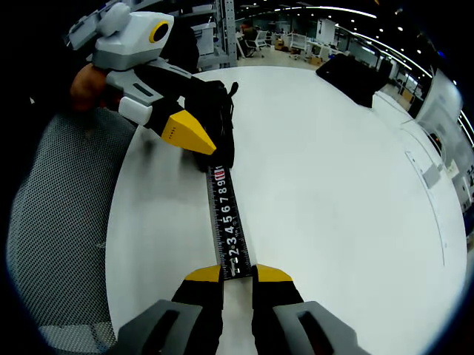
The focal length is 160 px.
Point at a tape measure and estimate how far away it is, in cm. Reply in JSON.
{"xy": [229, 238], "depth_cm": 11.4}
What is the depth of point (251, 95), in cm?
27.4
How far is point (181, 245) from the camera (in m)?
0.14
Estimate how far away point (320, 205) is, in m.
0.15
